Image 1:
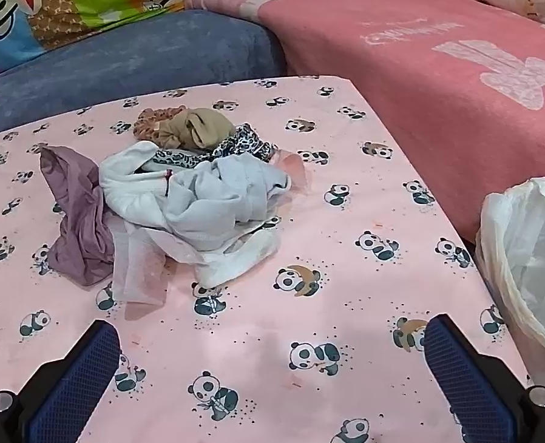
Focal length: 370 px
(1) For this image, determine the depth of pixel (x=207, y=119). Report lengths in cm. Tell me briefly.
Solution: Around 36.0 centimeters.
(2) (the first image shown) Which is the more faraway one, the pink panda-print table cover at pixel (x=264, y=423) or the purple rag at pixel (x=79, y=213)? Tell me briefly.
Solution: The purple rag.
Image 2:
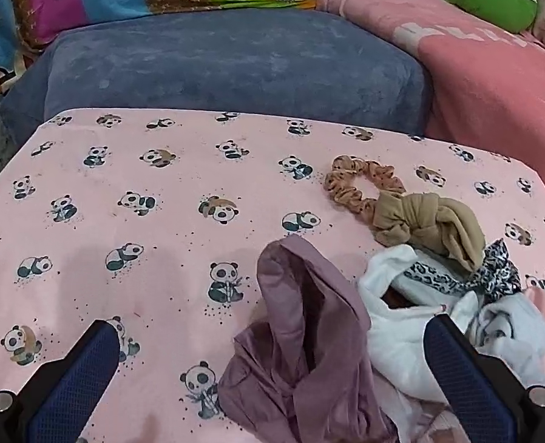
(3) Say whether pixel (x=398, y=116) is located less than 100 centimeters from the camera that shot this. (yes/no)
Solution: Yes.
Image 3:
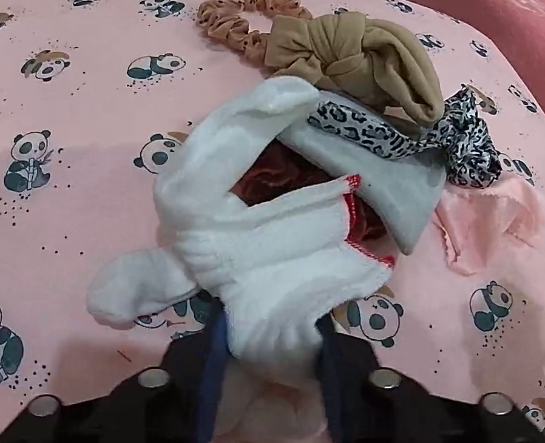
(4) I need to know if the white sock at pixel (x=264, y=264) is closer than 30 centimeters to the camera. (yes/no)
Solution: Yes.
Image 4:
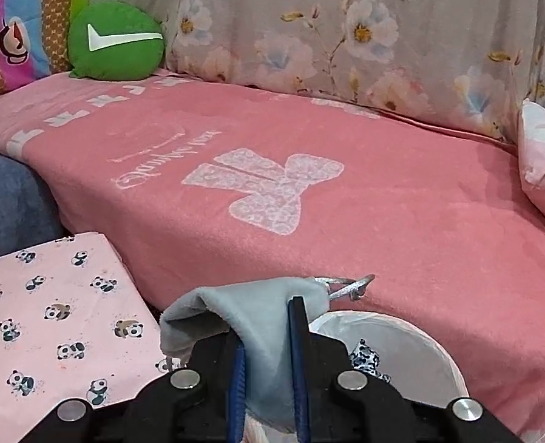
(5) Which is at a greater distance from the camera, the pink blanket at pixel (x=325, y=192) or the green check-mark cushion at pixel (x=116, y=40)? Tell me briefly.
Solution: The green check-mark cushion is the more distant one.
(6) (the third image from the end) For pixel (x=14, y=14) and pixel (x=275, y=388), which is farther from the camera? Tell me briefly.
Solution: It's pixel (x=14, y=14).
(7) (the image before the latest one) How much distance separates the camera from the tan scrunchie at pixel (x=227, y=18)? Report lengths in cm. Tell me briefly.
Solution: Around 19.4 centimeters.
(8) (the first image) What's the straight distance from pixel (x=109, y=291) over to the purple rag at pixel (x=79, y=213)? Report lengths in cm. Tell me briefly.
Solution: Estimated: 6.8 centimeters.
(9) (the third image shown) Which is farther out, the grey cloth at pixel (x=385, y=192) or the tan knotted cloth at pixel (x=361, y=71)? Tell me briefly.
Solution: The tan knotted cloth, it's more distant.
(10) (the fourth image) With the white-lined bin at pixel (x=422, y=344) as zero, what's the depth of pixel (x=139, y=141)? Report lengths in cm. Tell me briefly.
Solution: 31.5 centimeters more distance.
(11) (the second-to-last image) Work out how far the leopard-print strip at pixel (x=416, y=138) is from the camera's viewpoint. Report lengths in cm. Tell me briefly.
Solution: About 14.2 centimeters from the camera.
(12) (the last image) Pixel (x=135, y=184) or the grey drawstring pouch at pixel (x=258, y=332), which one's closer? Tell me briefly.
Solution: The grey drawstring pouch at pixel (x=258, y=332).
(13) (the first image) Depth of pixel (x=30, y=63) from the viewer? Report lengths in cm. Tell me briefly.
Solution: Depth: 75.3 centimeters.
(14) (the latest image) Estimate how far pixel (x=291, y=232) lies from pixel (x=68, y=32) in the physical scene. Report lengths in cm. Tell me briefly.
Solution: The distance is about 108.2 centimeters.
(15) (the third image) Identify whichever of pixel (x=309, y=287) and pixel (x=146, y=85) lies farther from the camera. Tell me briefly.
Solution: Pixel (x=146, y=85).
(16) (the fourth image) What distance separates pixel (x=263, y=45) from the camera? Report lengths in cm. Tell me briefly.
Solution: The camera is 101.0 centimeters from pixel (x=263, y=45).
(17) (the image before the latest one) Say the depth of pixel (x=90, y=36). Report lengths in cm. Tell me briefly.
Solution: Its depth is about 19.2 centimeters.
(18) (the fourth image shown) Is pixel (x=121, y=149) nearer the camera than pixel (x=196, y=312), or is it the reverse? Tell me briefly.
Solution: Pixel (x=196, y=312), by the look of it.
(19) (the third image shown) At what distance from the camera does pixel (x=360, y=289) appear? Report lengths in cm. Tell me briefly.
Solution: About 12.0 centimeters.
